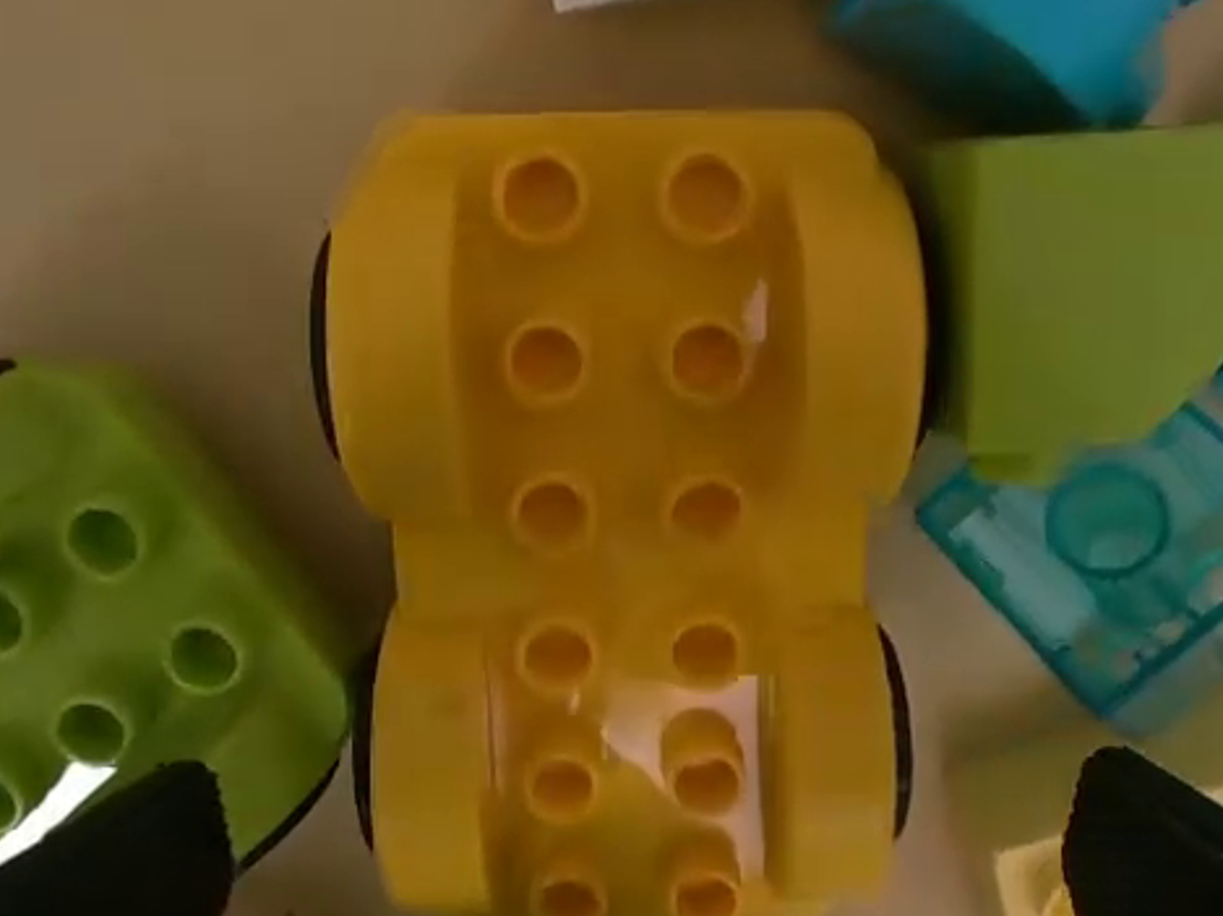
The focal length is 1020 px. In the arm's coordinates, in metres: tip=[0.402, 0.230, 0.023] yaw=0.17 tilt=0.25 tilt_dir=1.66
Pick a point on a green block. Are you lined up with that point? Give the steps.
Green block: at (1106, 262)
Going straight down, the gripper lands at: (646, 716)
Offset right in the image ≈ 0.042 m
Offset up in the image ≈ 0.051 m
Image right, in the arm's axes = (cos(yaw), sin(yaw)) = (cos(0.17), sin(0.17)) = (0.986, 0.169)
Image up, in the arm's axes = (-sin(yaw), cos(yaw)) = (-0.169, 0.986)
Move = offset right × image right + offset up × image up = 0.042 × (0.986, 0.169) + 0.051 × (-0.169, 0.986) = (0.033, 0.057) m
Goal = tip + move = (0.402, 0.230) + (0.033, 0.057) = (0.435, 0.287) m
Distance to move = √(0.033² + 0.057²) = 0.066 m
Lined up (within 0.02 m)? 0.066 ≥ 0.02, so no
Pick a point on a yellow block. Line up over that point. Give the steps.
Yellow block: at (627, 340)
Going straight down, the gripper lands at: (646, 716)
Offset right in the image ≈ -0.002 m
Offset up in the image ≈ 0.042 m
Image right, in the arm's axes = (cos(yaw), sin(yaw)) = (cos(0.17), sin(0.17)) = (0.986, 0.169)
Image up, in the arm's axes = (-sin(yaw), cos(yaw)) = (-0.169, 0.986)
Move = offset right × image right + offset up × image up = -0.002 × (0.986, 0.169) + 0.042 × (-0.169, 0.986) = (-0.009, 0.041) m
Goal = tip + move = (0.402, 0.230) + (-0.009, 0.041) = (0.393, 0.271) m
Distance to move = √((-0.009)² + 0.041²) = 0.042 m
Lined up already (within 0.02 m)? 0.042 ≥ 0.02, so no
